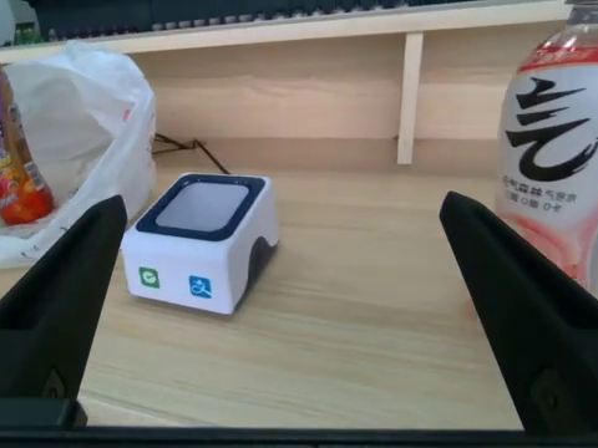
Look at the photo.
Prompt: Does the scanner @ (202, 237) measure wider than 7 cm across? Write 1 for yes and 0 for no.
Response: 1

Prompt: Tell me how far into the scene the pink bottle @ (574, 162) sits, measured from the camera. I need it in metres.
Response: It's about 0.198 m away.

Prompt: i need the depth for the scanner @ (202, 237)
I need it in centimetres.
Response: It's 30.3 cm away.

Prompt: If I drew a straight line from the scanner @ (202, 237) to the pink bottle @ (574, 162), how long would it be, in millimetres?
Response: That's roughly 224 mm.

